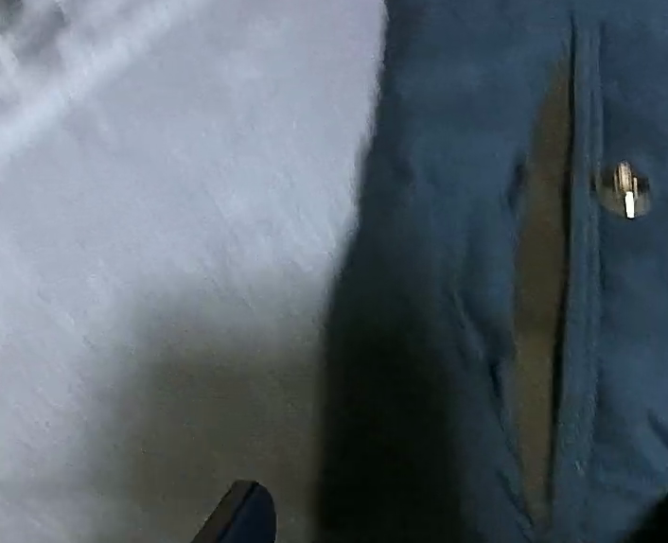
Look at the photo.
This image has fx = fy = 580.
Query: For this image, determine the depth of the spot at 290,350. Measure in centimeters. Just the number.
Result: 16.1
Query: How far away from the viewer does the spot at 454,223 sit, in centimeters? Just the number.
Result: 14.1
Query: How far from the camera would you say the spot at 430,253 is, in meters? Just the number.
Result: 0.138
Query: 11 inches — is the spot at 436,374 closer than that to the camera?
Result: yes
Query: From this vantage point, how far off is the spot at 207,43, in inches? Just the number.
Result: 11.2
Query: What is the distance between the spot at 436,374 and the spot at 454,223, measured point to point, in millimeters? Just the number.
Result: 40
